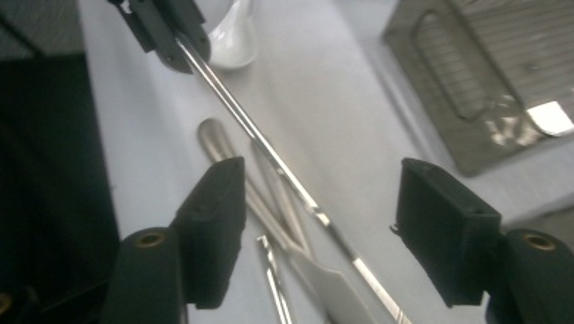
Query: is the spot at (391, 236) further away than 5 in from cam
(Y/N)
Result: Y
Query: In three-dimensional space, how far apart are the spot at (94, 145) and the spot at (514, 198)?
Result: About 14.0 in apart.
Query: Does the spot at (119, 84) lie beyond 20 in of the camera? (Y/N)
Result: N
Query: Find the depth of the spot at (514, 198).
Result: About 9.6 in from the camera.
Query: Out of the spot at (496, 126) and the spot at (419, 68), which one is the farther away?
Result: That would be the spot at (419, 68).
